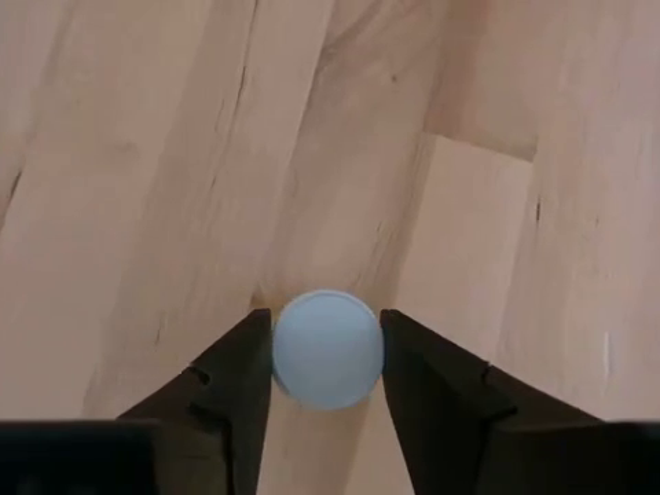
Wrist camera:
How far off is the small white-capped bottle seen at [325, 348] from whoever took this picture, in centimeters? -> The small white-capped bottle seen at [325, 348] sits about 9.7 cm away.
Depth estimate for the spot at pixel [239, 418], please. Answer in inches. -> The depth is 2.5 in.
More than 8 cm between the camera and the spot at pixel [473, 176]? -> yep
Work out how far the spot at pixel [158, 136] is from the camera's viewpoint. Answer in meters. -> Maybe 0.161 m.
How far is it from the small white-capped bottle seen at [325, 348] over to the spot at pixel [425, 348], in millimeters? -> 23 mm or so.
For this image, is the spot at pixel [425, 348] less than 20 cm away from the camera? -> yep
